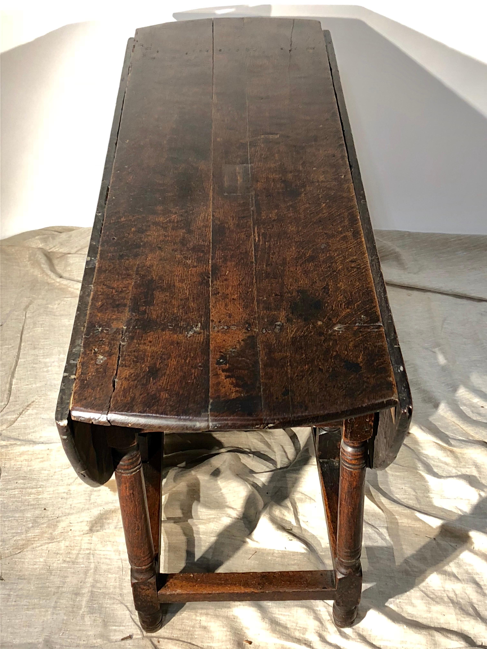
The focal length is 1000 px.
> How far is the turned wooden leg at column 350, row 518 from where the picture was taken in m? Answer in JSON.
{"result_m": 1.91}
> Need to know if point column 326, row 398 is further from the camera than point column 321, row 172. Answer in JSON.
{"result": false}
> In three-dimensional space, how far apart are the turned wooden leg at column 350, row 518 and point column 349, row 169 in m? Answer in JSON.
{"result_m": 0.71}
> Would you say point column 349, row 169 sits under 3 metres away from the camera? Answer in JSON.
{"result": true}
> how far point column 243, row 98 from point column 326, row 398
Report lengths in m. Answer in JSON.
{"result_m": 0.97}
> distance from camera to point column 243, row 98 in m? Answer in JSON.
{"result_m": 2.32}
